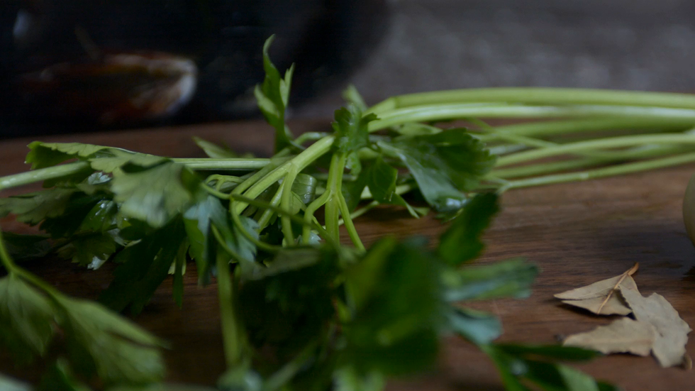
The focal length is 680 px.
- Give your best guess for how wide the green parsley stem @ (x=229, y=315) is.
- 0.4 centimeters.
